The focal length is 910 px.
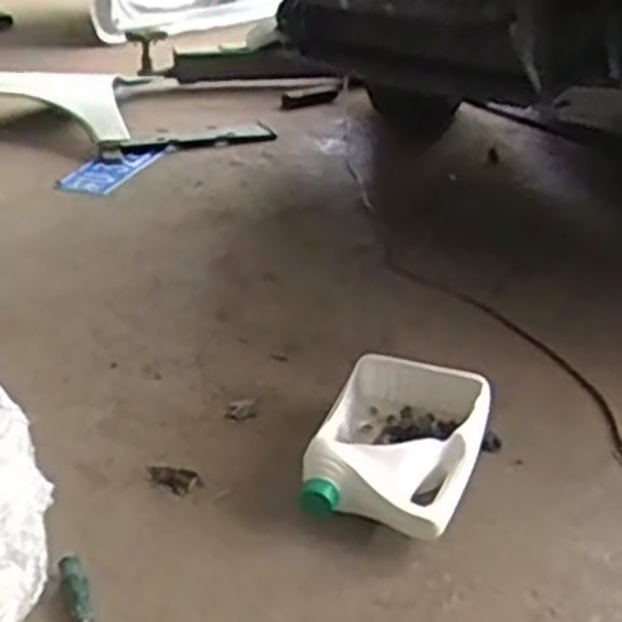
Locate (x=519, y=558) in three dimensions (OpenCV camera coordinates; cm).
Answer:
(25.8, 30.8, 111.4)

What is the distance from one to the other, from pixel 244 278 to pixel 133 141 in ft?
2.84

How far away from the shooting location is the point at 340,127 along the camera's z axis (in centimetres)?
267.8

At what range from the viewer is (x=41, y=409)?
1.37 meters

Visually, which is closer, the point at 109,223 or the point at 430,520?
the point at 430,520

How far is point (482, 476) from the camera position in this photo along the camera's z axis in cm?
124.8

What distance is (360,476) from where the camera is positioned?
44.37 inches

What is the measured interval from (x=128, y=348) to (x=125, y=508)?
40.3 centimetres

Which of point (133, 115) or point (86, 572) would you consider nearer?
point (86, 572)

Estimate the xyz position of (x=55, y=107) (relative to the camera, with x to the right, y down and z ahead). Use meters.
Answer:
(-0.690, -0.549, 2.524)

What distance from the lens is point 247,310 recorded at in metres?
1.59

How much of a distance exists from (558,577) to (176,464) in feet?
1.72

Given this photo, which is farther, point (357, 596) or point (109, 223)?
point (109, 223)

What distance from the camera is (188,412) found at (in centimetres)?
138.5

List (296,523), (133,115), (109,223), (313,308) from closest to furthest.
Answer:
(296,523)
(313,308)
(109,223)
(133,115)

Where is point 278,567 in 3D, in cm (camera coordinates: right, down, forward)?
(-4.0, 31.1, 109.5)

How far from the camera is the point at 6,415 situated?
1.28 meters

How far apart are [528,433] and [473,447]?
0.589 feet

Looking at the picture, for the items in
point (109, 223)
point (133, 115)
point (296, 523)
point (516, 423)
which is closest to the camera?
point (296, 523)

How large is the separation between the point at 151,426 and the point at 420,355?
1.339 ft

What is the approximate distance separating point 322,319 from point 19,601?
737mm

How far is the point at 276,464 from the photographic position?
1308mm

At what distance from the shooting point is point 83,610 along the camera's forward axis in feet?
3.36
